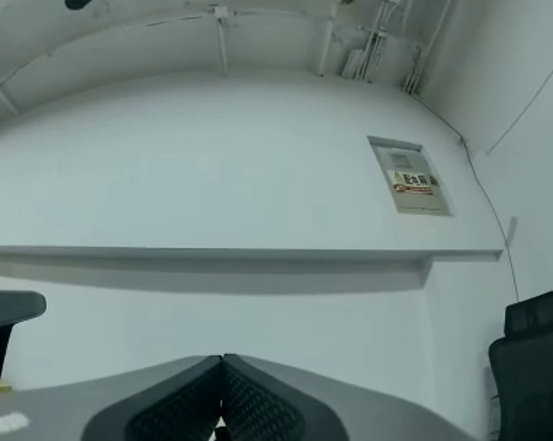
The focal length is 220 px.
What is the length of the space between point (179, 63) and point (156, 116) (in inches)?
27.14

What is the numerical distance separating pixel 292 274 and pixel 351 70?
166.4 centimetres

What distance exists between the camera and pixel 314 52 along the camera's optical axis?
155.6 cm

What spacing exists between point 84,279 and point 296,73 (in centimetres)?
198.1

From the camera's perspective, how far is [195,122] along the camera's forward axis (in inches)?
45.73

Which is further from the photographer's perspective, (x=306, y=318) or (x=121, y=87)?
(x=121, y=87)

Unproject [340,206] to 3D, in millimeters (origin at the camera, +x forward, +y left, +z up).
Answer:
(984, -279, 62)

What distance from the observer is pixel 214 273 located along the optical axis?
0.898m

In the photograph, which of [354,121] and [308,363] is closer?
[308,363]

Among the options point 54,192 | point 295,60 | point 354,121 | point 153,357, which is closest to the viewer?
point 153,357

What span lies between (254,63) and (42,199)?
5.787 ft

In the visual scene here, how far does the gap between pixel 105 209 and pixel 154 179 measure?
275mm

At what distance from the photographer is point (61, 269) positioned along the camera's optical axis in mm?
754

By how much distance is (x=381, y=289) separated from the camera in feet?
3.249

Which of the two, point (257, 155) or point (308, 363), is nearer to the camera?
point (308, 363)

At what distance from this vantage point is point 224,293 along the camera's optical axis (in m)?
0.863

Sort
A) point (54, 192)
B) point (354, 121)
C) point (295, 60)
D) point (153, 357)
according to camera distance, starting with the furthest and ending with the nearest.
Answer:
point (295, 60) → point (354, 121) → point (54, 192) → point (153, 357)

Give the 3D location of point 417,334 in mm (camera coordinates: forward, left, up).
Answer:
(911, -686, -500)

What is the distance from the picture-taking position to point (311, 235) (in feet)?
2.912

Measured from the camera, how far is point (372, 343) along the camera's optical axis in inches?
33.98

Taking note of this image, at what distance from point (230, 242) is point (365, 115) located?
1240 millimetres

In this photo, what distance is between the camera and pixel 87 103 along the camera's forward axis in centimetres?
124.4

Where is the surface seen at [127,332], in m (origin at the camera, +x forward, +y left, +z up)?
(0.697, 0.608, -0.471)
